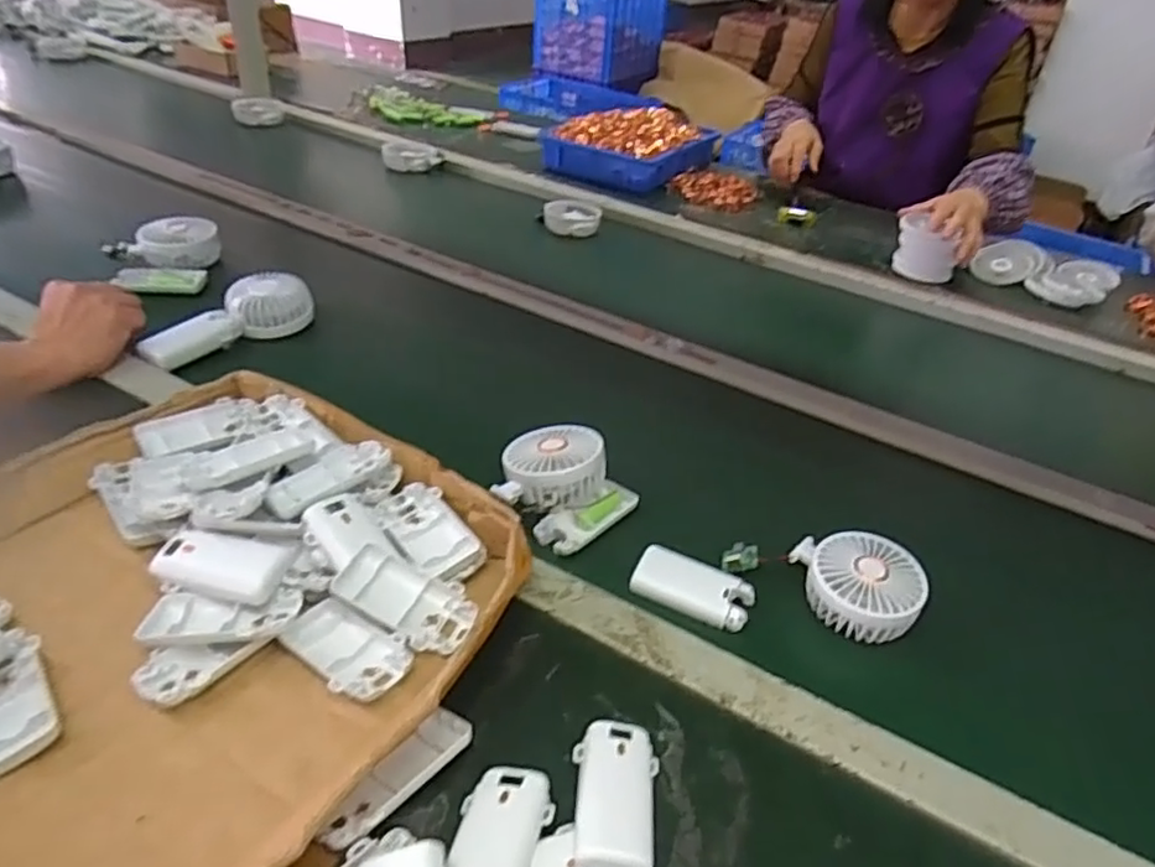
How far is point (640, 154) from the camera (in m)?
1.386
